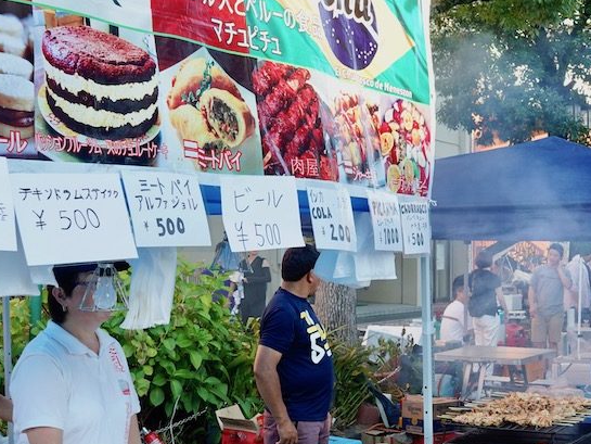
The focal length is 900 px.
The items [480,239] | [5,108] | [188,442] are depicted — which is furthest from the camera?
[480,239]

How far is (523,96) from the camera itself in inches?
636

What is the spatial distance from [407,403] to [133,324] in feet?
13.5

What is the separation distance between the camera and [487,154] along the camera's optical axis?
927 cm

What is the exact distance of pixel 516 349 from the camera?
1009 centimetres

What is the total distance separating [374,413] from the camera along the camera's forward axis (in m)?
8.20

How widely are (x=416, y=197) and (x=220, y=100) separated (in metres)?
1.84

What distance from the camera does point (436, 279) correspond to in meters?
27.8

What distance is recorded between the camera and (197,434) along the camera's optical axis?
7048 mm

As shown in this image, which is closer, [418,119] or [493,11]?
[418,119]

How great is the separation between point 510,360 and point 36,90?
283 inches

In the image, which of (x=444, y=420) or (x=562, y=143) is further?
(x=562, y=143)

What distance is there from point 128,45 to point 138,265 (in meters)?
0.97

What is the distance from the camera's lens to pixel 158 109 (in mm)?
3588

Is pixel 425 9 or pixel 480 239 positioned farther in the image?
pixel 480 239

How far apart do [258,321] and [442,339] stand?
3035mm

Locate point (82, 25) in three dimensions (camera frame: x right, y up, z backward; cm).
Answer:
(-77, 71, -335)

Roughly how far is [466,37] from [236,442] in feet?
36.8

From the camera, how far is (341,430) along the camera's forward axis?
790 centimetres

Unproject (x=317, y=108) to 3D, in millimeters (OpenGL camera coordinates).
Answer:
(109, 561, -4455)

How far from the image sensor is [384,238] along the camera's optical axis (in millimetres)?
4926

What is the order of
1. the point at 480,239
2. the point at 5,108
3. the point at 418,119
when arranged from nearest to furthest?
the point at 5,108
the point at 418,119
the point at 480,239

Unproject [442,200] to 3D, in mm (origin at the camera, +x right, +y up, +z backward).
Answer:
(1482, 216, -8955)
